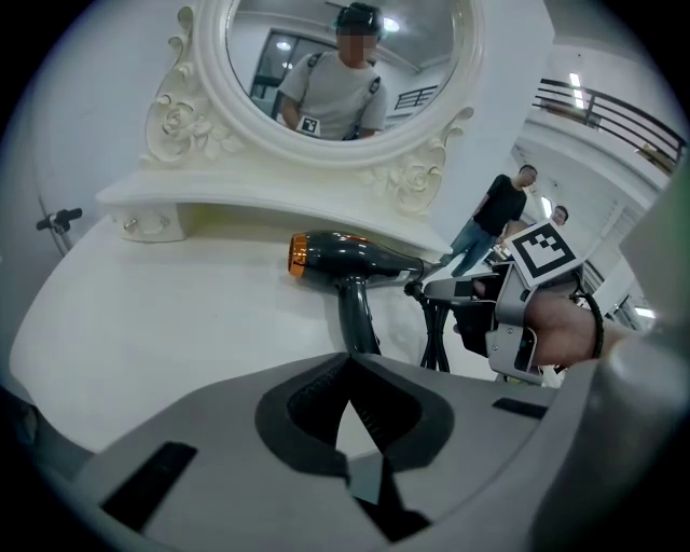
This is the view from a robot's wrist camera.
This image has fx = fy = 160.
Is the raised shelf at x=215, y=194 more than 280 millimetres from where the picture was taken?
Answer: no
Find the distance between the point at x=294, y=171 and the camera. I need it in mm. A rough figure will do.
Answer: I'd estimate 275 millimetres.
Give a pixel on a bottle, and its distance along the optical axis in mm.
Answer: This image doesn't seem to have a bottle in it.
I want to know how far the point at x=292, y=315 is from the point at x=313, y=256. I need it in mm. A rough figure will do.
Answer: 80 millimetres or so.
